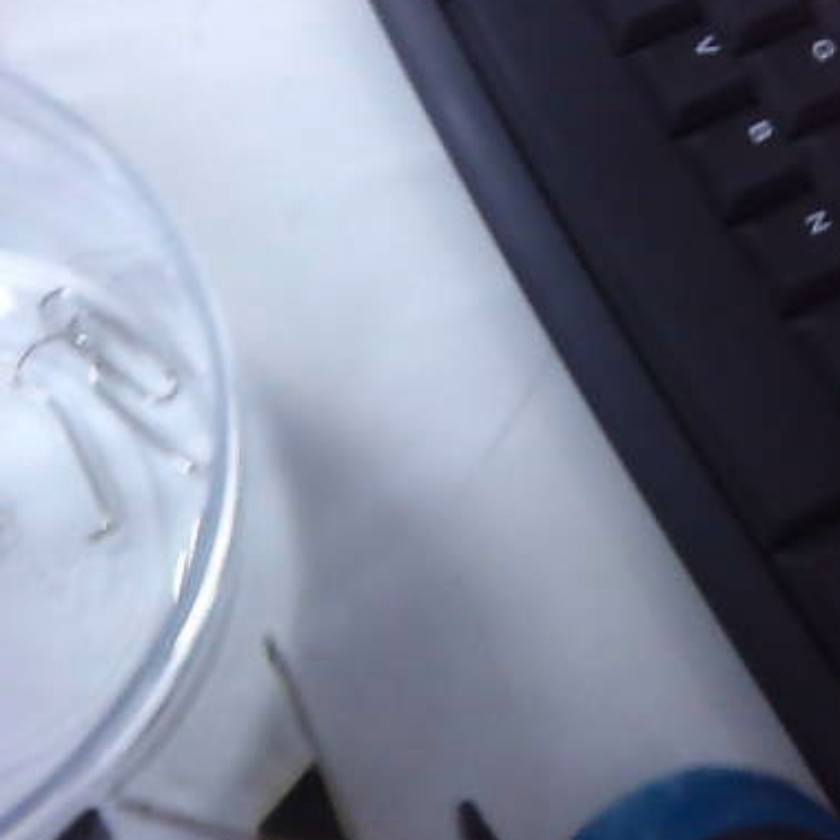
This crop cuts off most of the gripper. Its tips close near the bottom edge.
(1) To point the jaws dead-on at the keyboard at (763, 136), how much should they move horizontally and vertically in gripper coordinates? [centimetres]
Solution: It's 7.4 centimetres to the right and 3.1 centimetres up in the gripper's frame.
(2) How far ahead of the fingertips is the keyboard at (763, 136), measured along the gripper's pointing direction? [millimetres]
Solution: 121 millimetres in the pointing direction.
